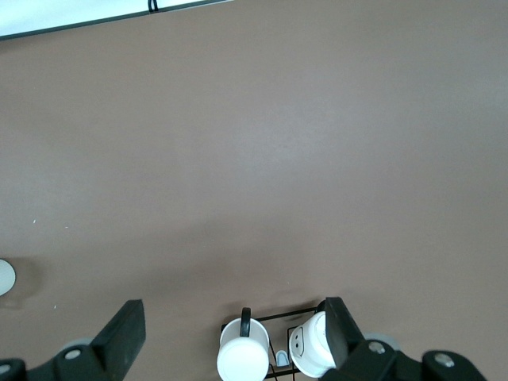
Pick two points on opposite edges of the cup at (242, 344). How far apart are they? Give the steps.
Physical span: about 8.5 cm
Endpoints: (220, 344), (268, 344)
Apparent span = 268 - 220 = 48 px
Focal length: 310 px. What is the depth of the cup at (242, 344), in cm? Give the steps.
Distance from the camera = focal length * physical span / apparent span = 310 * 8.5 / 48 = 54.9 cm
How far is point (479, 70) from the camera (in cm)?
62.6
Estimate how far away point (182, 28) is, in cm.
60.6
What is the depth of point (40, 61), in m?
0.60
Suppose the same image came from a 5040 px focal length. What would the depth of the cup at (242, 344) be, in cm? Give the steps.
Distance from the camera = focal length * physical span / apparent span = 5040 * 8.5 / 48 = 892.5 cm
